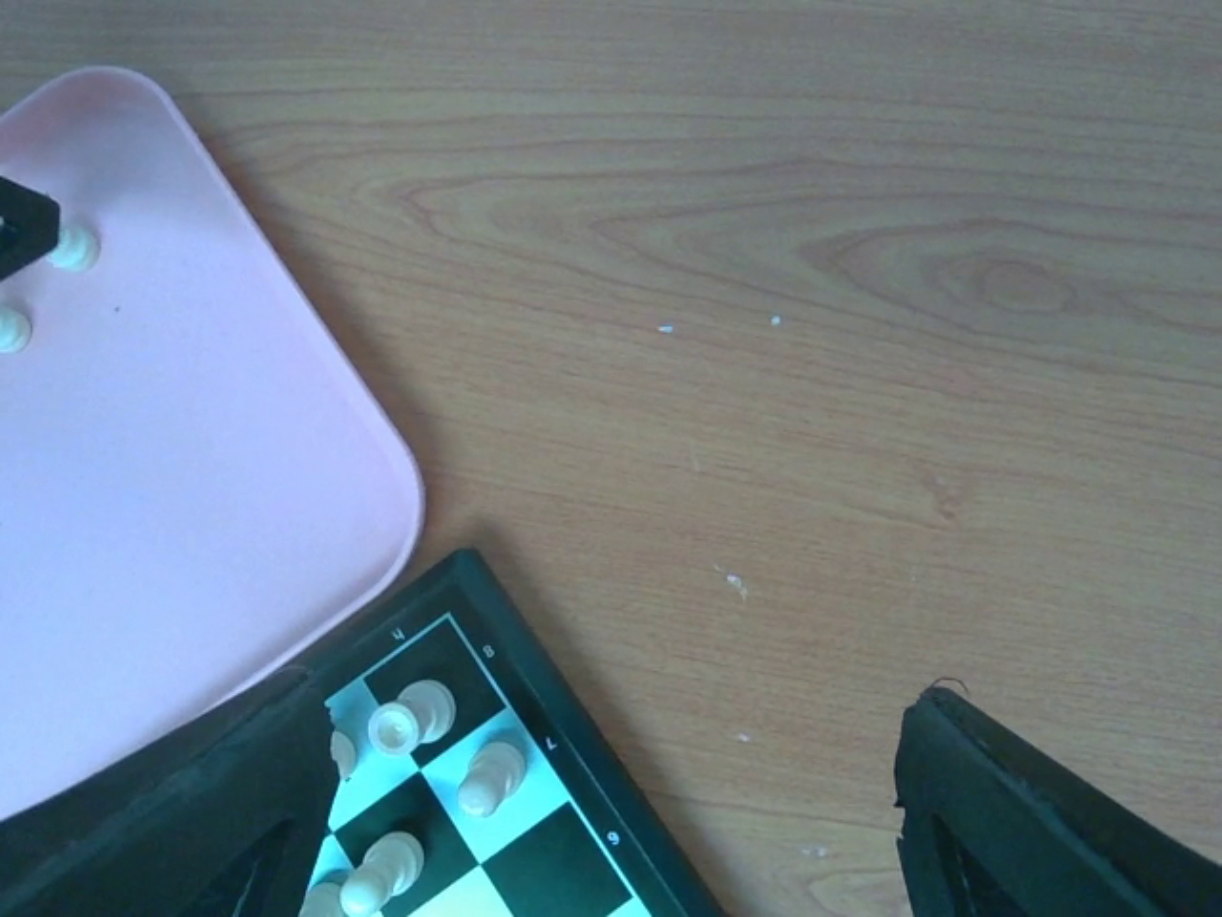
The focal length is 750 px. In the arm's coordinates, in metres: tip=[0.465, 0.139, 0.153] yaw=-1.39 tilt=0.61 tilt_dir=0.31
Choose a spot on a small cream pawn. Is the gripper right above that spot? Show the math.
Small cream pawn: at (417, 717)
Where the gripper would land: (660, 637)
Error right in the picture ≈ -0.061 m
Error up in the picture ≈ -0.018 m
Picture right, in the arm's axes = (cos(yaw), sin(yaw)) = (cos(-1.39), sin(-1.39)) = (0.180, -0.984)
Picture up, in the arm's axes = (-sin(yaw), cos(yaw)) = (0.984, 0.180)
Move = error right * picture right + error up * picture up = -0.061 * (0.180, -0.984) + (-0.018) * (0.984, 0.180) = (-0.029, 0.057) m
New position = tip + move = (0.465, 0.139) + (-0.029, 0.057) = (0.436, 0.196) m
Length of the move = sqrt((-0.029)^2 + 0.057^2) = 0.064 m
Lined up (within 0.02 m)? 0.064 >= 0.02, so no
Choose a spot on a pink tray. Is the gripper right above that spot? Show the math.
Pink tray: at (210, 495)
Where the gripper would land: (660, 637)
Error right in the picture ≈ -0.151 m
Error up in the picture ≈ 0.044 m
Picture right, in the arm's axes = (cos(yaw), sin(yaw)) = (cos(-1.39), sin(-1.39)) = (0.180, -0.984)
Picture up, in the arm's axes = (-sin(yaw), cos(yaw)) = (0.984, 0.180)
Move = error right * picture right + error up * picture up = -0.151 * (0.180, -0.984) + 0.044 * (0.984, 0.180) = (0.016, 0.157) m
New position = tip + move = (0.465, 0.139) + (0.016, 0.157) = (0.481, 0.296) m
Length of the move = sqrt(0.016^2 + 0.157^2) = 0.158 m
Lined up (within 0.02 m)? 0.158 >= 0.02, so no
